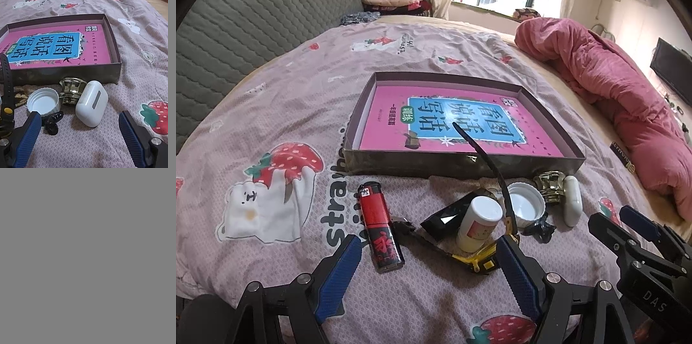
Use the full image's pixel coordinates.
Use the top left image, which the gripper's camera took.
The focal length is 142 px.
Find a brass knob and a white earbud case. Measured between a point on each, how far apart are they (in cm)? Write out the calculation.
Brass knob: at (71, 91), depth ≈ 19.0 cm
White earbud case: at (92, 103), depth ≈ 17.0 cm
Offset in the image plane ≈ 3.0 cm
Depth offset = 19.0 − 17.0 = 2.0 cm
Straight-line distance = √(offset in the image plane² + depth offset²) = √(3.0² + 2.0²) = 3.6 cm
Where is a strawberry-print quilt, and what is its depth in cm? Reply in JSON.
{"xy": [162, 76], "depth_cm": 22.9}
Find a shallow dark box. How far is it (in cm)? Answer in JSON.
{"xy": [45, 76], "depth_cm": 21.4}
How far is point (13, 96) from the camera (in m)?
0.176
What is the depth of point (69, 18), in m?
0.371
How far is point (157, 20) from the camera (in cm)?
40.9
